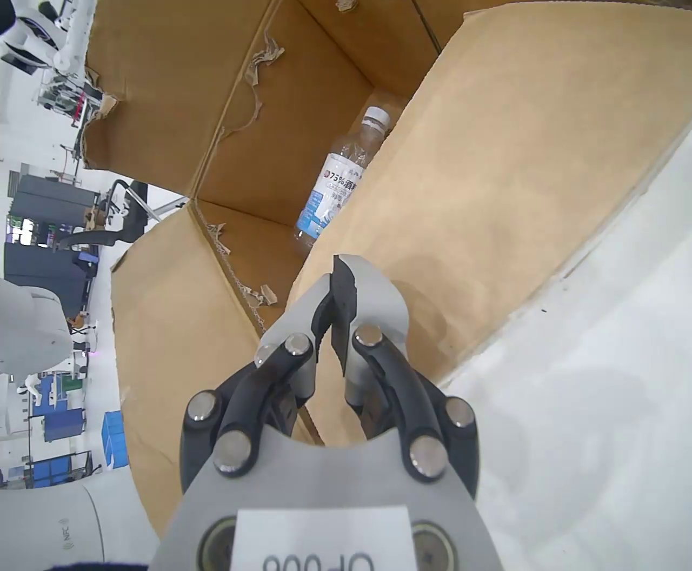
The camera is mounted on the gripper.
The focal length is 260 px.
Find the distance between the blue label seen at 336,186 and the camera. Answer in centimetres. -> ~27.5 cm
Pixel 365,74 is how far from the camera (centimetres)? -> ~29.9 cm
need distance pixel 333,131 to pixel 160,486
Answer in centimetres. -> ~38.5 cm
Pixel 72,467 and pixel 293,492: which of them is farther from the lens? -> Pixel 72,467
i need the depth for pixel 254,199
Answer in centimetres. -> ~33.8 cm
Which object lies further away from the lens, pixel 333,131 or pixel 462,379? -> Pixel 333,131
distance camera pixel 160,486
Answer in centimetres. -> ~15.1 cm
